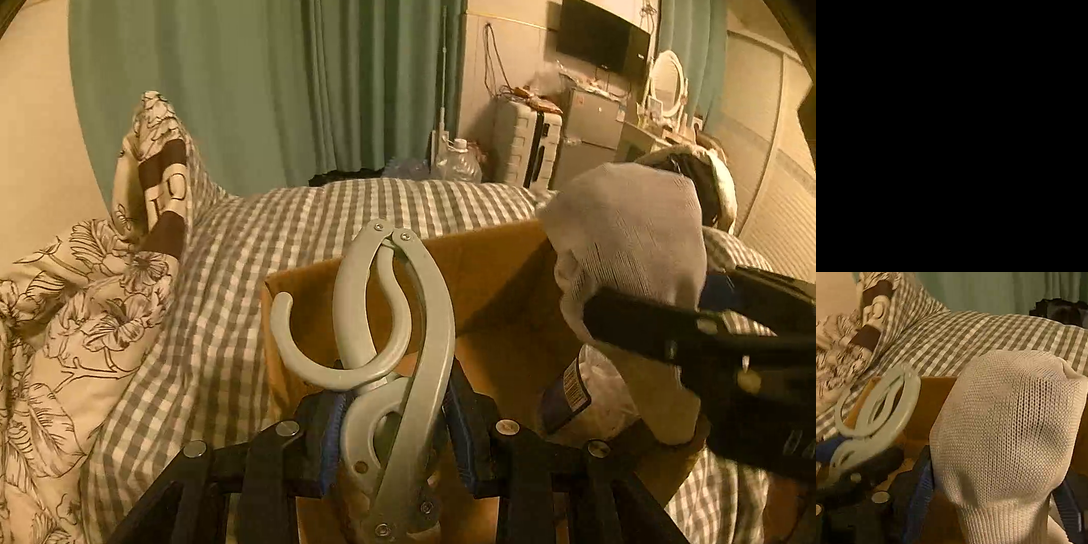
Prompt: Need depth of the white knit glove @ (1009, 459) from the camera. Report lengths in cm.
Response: 8.6 centimeters

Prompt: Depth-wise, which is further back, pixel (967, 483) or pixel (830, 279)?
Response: pixel (830, 279)

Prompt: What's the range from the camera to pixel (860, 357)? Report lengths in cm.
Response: 35.5 centimeters

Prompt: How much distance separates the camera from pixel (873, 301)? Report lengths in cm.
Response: 36.7 centimeters

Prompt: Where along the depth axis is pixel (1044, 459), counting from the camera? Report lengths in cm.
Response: 8.3 centimeters

